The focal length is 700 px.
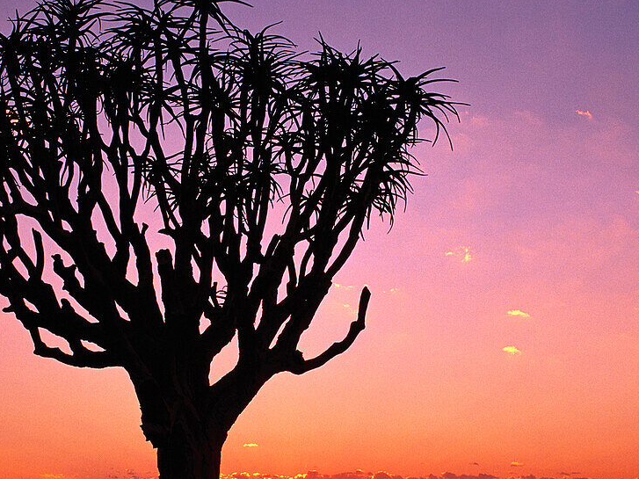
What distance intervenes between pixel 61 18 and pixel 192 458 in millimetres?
6249

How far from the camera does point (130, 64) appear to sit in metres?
9.07

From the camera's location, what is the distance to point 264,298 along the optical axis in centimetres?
932

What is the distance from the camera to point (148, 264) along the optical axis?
889 centimetres

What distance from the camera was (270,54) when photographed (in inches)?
384

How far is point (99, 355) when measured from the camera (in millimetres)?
8444

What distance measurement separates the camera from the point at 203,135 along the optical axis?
921cm

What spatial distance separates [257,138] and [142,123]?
152 cm

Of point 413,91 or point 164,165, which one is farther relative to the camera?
point 413,91

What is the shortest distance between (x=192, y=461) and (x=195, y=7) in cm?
601

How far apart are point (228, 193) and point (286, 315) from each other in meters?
1.82

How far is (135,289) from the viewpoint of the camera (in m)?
8.77

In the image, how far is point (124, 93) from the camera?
352 inches

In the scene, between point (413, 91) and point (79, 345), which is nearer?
point (79, 345)

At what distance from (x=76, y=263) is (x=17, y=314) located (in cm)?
93

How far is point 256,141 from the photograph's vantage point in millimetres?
9379

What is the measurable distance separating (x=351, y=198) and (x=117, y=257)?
352 cm

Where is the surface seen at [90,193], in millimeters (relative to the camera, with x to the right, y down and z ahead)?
(-2851, -573, 8599)

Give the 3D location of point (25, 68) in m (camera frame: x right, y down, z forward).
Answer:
(-4.04, -2.35, 9.47)

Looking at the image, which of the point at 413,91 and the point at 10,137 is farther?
the point at 413,91

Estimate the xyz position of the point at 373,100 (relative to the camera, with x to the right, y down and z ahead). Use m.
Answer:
(0.77, -1.96, 10.05)
